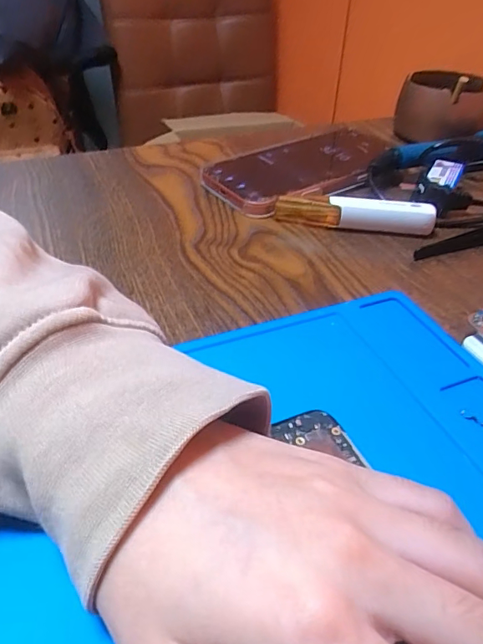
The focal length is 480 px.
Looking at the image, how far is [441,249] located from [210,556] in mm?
258

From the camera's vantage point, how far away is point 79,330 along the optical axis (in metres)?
0.161

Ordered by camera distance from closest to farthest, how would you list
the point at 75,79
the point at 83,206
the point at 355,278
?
the point at 355,278, the point at 83,206, the point at 75,79

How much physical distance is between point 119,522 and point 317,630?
0.055 metres

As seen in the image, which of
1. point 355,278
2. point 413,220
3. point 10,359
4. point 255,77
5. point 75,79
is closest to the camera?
point 10,359

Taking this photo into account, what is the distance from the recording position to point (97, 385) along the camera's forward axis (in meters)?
0.148

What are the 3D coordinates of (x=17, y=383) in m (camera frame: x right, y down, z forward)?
(-0.069, 0.019, 0.148)

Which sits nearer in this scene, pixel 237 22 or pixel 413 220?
pixel 413 220

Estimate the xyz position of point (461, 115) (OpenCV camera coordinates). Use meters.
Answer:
(0.203, -0.191, 0.445)

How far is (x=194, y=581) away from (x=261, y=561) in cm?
1.7

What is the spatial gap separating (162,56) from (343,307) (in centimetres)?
111.1

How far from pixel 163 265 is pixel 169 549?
0.644ft

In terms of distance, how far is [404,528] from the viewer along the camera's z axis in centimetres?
12.7

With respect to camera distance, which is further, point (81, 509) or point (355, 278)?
point (355, 278)

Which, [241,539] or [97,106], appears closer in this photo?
[241,539]

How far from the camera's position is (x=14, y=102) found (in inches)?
33.66

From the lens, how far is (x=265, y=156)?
398 mm

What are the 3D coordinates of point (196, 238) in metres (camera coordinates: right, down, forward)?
(-0.029, -0.054, 0.317)

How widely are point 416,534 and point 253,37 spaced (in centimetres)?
123.7

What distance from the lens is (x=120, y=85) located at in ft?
3.547

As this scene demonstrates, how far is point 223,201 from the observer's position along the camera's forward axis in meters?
0.360

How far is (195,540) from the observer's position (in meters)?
0.119

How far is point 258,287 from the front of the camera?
0.278 meters
